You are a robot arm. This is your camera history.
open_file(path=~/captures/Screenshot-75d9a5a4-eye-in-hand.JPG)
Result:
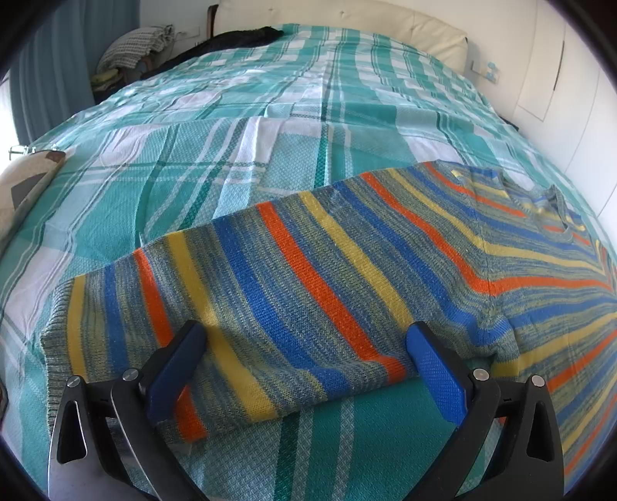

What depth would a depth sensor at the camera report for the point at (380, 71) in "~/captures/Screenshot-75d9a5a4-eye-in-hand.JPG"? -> That's 73.9 cm.
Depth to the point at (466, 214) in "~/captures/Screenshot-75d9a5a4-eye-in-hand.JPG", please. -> I'd estimate 14.8 cm.
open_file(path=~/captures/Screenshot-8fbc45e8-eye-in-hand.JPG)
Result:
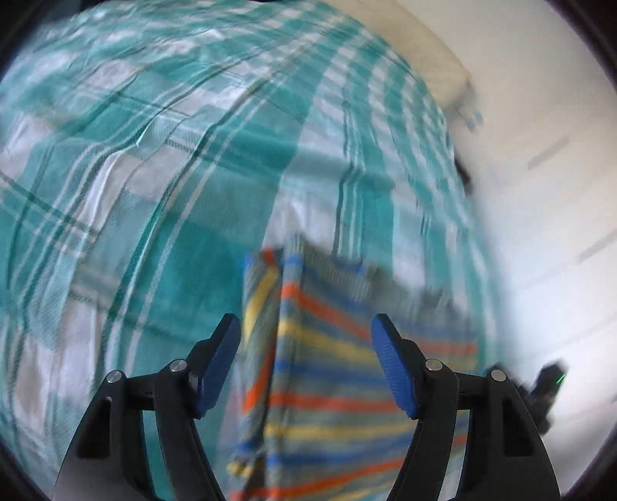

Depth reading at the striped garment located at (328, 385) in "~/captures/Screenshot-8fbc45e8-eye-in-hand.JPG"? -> About 18.1 cm.
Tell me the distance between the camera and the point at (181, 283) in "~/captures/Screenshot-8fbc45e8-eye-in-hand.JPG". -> Roughly 16.0 cm.
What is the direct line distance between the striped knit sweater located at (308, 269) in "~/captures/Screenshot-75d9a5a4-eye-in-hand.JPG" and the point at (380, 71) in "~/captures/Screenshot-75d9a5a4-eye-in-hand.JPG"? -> The distance is about 105.2 cm.
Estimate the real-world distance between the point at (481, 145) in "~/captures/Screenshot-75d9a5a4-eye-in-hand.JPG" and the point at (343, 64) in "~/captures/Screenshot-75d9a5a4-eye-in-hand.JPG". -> Approximately 80.7 cm.
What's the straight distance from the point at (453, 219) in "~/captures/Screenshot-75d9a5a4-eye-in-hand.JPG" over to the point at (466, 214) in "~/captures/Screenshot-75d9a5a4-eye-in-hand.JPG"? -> Straight line: 2.0 cm.
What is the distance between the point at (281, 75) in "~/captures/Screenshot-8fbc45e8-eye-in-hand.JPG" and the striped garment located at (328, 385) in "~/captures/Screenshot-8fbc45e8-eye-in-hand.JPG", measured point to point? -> That's roughly 54.0 cm.
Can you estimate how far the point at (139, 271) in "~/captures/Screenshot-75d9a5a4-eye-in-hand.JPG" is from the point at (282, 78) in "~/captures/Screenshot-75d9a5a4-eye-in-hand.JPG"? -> Close to 51.5 cm.
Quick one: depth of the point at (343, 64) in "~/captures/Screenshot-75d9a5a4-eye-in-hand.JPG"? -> 75.6 cm from the camera.
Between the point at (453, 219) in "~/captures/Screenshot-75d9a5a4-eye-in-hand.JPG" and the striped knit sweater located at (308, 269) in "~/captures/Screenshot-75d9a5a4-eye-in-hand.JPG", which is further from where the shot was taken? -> The point at (453, 219) in "~/captures/Screenshot-75d9a5a4-eye-in-hand.JPG", I'd say.
